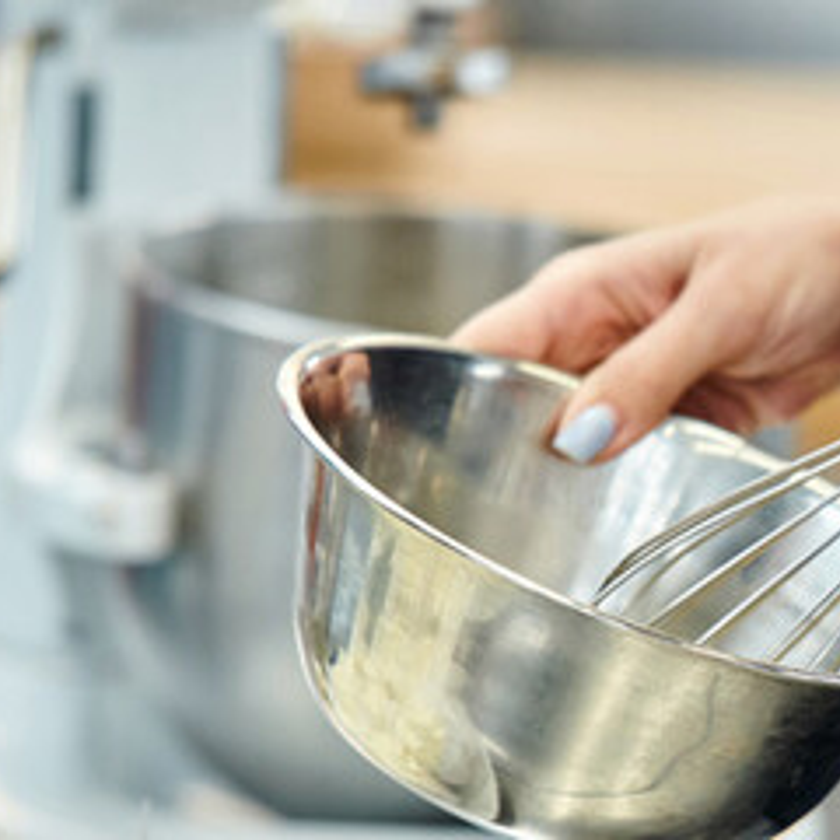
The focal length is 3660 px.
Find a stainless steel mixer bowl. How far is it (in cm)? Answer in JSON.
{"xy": [257, 481], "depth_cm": 125.8}
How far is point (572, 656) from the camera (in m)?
0.728
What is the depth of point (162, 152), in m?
1.494
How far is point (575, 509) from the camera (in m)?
0.902
